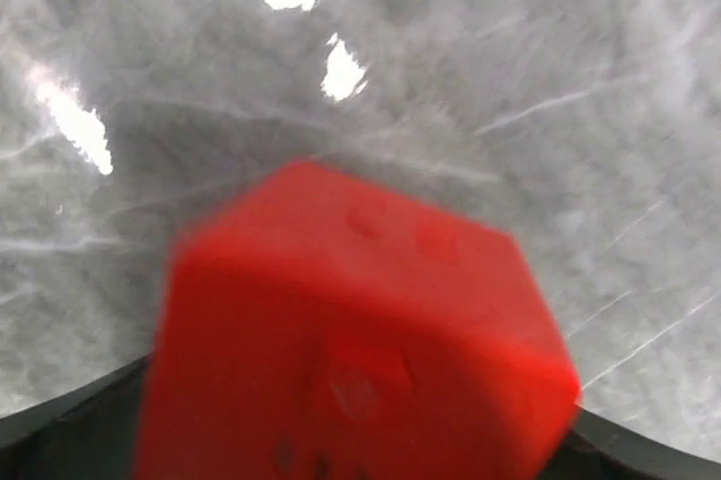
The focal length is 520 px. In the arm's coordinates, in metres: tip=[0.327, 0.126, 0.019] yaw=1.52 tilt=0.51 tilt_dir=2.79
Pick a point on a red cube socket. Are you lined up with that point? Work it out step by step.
Red cube socket: pixel (351, 387)
Where the gripper would land: (322, 365)
Error right in the image ≈ -0.001 m
Error up in the image ≈ 0.029 m, after correcting for the viewing angle (in raw pixels, the point is below the landing spot)
Image right, in the arm's axes = (cos(yaw), sin(yaw)) = (cos(1.52), sin(1.52)) = (0.051, 0.999)
Image up, in the arm's axes = (-sin(yaw), cos(yaw)) = (-0.999, 0.051)
Move = error right × image right + error up × image up = -0.001 × (0.051, 0.999) + 0.029 × (-0.999, 0.051) = (-0.029, 0.000) m
Target = tip + move = (0.327, 0.126) + (-0.029, 0.000) = (0.298, 0.126) m
Length of the move = √((-0.029)² + 0.000²) = 0.029 m
Lined up (within 0.02 m)? 0.029 ≥ 0.02, so no
